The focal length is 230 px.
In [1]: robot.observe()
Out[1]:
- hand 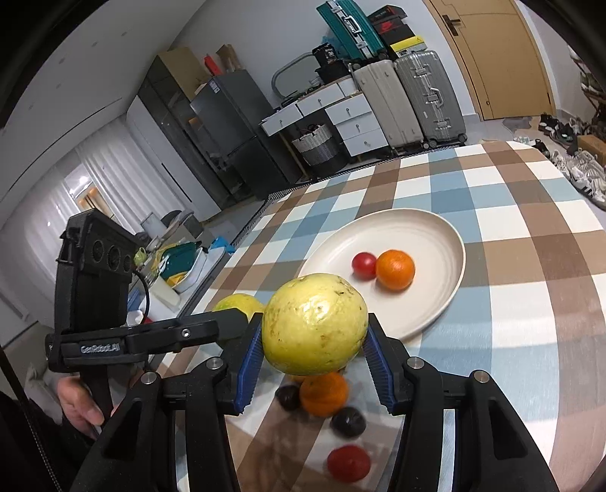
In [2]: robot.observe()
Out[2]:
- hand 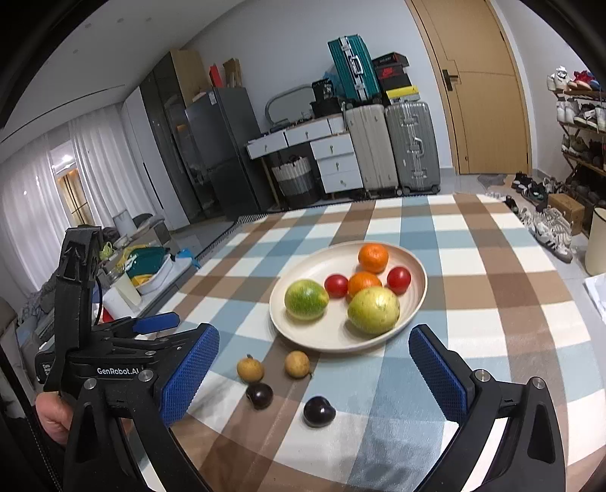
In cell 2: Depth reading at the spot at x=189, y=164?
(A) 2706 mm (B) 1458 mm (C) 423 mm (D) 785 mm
(A) 2706 mm
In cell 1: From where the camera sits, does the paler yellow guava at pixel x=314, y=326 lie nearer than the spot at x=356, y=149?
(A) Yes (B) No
(A) Yes
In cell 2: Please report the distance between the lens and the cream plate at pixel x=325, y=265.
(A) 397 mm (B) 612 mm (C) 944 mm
(A) 397 mm
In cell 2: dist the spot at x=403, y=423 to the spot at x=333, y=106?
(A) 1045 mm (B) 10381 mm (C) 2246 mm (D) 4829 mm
(C) 2246 mm
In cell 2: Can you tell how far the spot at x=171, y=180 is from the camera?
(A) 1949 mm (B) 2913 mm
(B) 2913 mm
